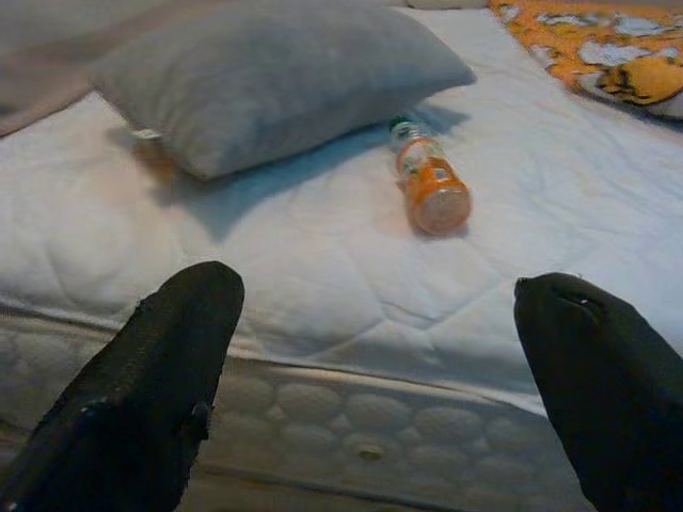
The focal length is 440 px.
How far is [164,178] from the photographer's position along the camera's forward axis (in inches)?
19.12

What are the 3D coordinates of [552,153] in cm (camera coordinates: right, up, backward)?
(26.2, 13.0, -54.9)

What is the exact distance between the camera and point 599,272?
1.285ft

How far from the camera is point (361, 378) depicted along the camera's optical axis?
397 mm

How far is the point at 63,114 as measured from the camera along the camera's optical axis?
631 millimetres

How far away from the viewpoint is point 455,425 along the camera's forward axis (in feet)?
1.355

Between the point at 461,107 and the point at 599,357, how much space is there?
25.46 inches

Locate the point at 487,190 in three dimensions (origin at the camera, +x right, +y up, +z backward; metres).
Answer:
(0.157, 0.072, -0.480)

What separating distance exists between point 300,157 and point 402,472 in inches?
14.67

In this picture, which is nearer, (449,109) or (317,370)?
(317,370)

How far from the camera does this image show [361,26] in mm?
478

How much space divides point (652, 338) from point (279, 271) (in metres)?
0.352

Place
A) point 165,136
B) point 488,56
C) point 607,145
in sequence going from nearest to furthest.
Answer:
point 165,136 → point 607,145 → point 488,56

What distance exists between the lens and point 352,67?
455 millimetres

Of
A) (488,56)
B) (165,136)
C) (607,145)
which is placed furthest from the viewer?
(488,56)

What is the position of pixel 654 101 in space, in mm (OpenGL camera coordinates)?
(433, 215, -607)

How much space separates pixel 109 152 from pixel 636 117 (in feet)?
2.355

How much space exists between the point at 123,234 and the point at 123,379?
1.392 ft

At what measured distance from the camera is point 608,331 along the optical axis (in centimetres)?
7.1

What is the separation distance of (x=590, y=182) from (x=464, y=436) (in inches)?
12.35

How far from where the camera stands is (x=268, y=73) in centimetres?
40.9

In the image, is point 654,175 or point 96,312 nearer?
point 96,312
